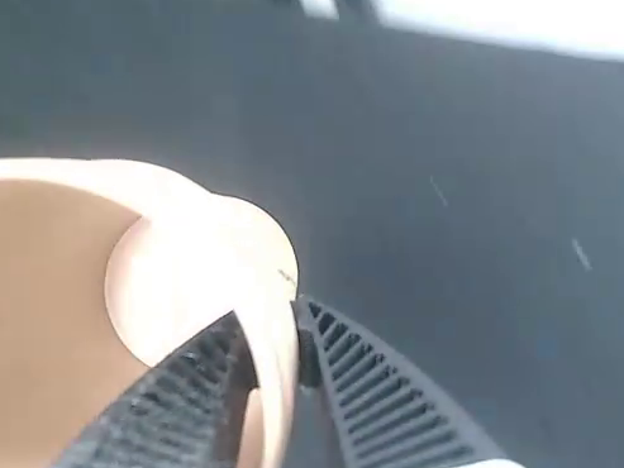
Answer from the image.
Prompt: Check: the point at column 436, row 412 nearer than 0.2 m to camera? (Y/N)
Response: Y

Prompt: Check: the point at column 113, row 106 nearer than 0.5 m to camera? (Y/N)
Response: Y

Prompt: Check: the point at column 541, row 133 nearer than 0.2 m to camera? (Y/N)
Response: N

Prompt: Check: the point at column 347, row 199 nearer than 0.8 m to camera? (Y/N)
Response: Y

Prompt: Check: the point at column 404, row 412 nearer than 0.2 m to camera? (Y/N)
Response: Y

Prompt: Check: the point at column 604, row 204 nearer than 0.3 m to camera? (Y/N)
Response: N

